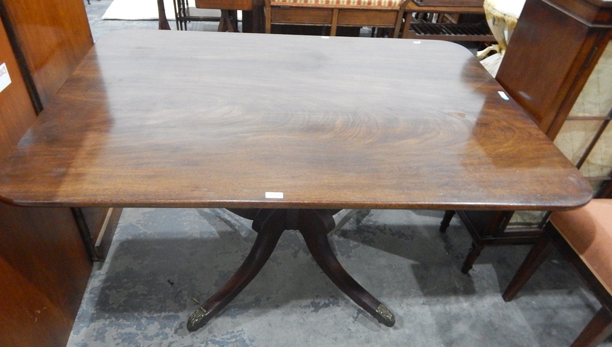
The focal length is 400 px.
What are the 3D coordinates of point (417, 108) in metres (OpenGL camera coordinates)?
(0.32, 0.18, -1.15)

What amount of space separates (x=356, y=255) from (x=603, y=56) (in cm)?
110

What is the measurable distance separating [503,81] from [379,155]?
721mm

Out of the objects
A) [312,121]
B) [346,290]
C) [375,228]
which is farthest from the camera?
[375,228]

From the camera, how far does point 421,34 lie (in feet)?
9.64

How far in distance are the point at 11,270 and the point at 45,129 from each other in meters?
0.39

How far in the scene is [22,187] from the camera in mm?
778

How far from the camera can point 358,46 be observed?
149cm

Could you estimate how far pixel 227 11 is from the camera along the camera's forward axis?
127 inches

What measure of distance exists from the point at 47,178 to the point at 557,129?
4.58ft

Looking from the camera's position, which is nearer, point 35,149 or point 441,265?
point 35,149

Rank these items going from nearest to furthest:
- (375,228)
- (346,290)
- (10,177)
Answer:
(10,177) → (346,290) → (375,228)

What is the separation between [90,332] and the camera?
1.38 meters

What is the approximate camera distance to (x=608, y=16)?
39.9 inches

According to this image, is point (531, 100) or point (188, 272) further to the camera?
point (188, 272)

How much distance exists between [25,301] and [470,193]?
46.7 inches

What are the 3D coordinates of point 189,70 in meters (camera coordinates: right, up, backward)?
(-0.36, 0.32, -1.25)

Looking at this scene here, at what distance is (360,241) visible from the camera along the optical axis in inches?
70.7

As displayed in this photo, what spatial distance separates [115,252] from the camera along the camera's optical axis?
166 centimetres

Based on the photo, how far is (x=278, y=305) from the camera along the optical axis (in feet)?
4.97

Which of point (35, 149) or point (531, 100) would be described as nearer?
point (35, 149)

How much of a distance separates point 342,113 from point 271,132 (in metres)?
0.22

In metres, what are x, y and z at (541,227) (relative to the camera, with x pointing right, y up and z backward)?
(0.95, -0.22, -1.62)
